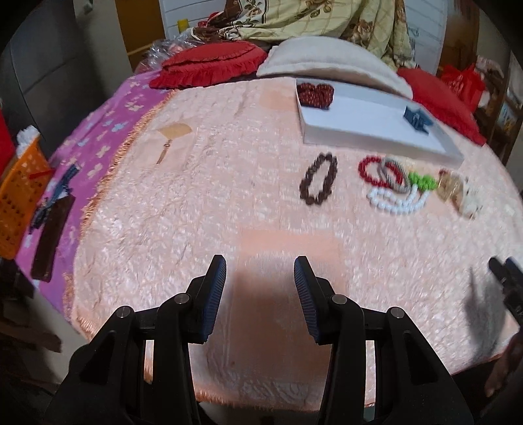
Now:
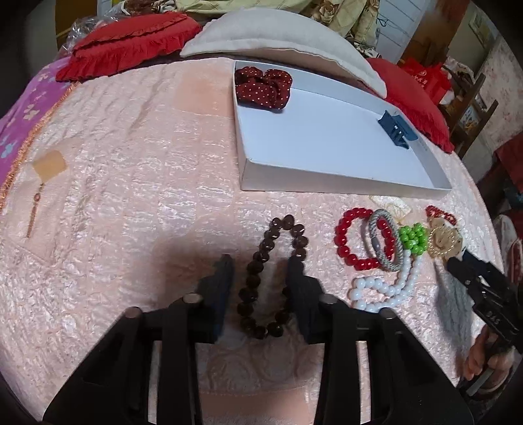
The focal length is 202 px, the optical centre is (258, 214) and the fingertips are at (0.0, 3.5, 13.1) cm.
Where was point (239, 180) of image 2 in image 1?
[302, 138]
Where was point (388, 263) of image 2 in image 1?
[396, 187]
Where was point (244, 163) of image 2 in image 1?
[304, 127]
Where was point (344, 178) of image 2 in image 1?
[367, 137]
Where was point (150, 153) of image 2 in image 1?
[252, 125]
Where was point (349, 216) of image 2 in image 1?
[369, 159]
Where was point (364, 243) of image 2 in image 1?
[378, 173]
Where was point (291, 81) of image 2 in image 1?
[333, 91]
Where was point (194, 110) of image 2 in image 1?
[274, 107]
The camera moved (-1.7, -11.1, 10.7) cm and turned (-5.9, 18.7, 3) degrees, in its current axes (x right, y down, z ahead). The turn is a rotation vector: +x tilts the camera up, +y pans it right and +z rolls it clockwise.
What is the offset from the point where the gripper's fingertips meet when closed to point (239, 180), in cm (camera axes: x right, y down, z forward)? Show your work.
In image 1: (302, 138)
Lens distortion: too large to triangulate
Depth ≈ 15.6 cm
Right of the camera = (x - centre x) × depth / focal length = (239 - 258) × 15.6 / 202 = -1.5 cm
Down from the camera = (y - centre y) × depth / focal length = (180 - 214) × 15.6 / 202 = -2.6 cm
From the fingertips = (right, down, depth) - fingertips = (-1.5, -2.6, 15.6) - (0.0, 3.5, 13.1) = (-1.5, -6.1, 2.5) cm
Between the fingers? no
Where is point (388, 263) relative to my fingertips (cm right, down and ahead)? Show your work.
In image 1: (396, 187)
Lens distortion: too large to triangulate
Depth ≈ 14.4 cm
Right of the camera ≈ 11.1 cm
Down from the camera ≈ 4.2 cm
From the fingertips = (right, down, depth) - fingertips = (11.1, 4.2, 14.4) - (0.0, 3.5, 13.1) = (11.1, 0.7, 1.3) cm
Between the fingers? no
